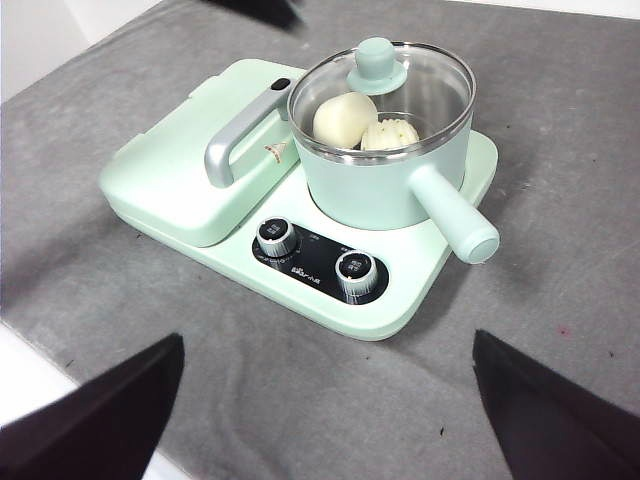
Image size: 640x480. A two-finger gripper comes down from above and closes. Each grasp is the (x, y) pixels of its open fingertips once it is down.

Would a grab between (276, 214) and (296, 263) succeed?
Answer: Yes

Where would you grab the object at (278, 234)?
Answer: [[252, 223], [305, 260]]

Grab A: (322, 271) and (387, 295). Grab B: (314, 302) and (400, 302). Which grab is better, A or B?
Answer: A

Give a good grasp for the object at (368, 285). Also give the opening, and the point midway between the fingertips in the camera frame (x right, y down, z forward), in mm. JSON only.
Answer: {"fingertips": [[325, 282], [388, 271]], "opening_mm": 53, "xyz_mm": [24, 32, 371]}

